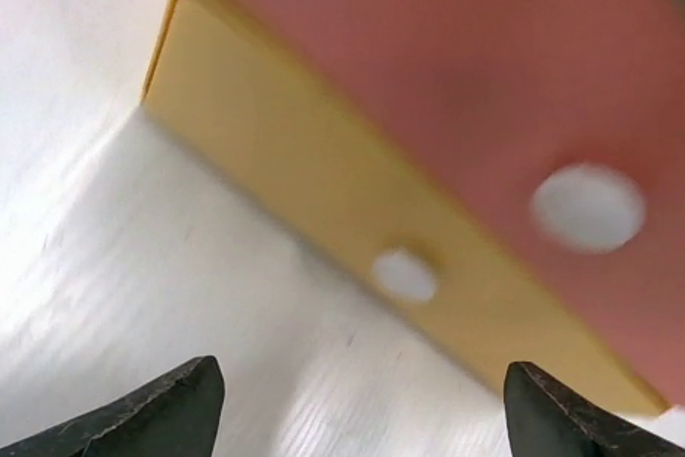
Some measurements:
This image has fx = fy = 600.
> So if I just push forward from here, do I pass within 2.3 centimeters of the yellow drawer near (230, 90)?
No.
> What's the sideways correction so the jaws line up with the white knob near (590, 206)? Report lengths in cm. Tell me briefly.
From here, 4.6 centimeters right.
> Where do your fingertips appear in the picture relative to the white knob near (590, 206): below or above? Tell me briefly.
In the picture, the fingertips are below the white knob near (590, 206).
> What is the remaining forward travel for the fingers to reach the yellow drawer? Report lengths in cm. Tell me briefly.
That'd be 5.5 centimeters.
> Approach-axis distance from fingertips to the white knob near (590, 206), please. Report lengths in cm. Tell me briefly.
0.7 centimeters or so.
